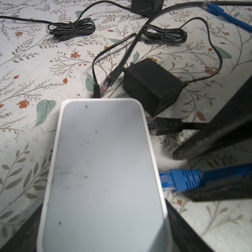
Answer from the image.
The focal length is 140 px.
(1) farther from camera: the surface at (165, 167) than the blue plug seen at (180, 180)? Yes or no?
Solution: Yes
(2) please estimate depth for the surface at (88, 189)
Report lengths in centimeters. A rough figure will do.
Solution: 8 centimeters
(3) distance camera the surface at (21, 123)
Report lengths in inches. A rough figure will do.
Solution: 5 inches
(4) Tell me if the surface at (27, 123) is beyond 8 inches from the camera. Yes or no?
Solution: No
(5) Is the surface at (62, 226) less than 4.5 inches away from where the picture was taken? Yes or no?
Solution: Yes
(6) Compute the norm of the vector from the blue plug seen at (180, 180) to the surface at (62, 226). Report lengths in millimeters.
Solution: 77 millimeters
